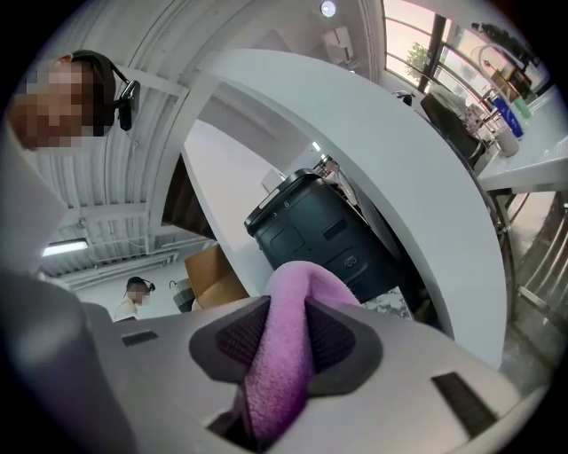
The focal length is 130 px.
In this image, the depth of the spot at pixel (182, 303) is roughly 128.2 centimetres.
From where the picture was taken, the spot at pixel (197, 212) is about 204.1 centimetres away.
Of the spot at pixel (259, 145) and the spot at pixel (374, 126), the one farther from the camera is the spot at pixel (259, 145).
The straight-line distance between the spot at pixel (197, 212) and the spot at pixel (398, 219) is 255.1 centimetres.
The spot at pixel (398, 219) is at a depth of 25.3 centimetres.
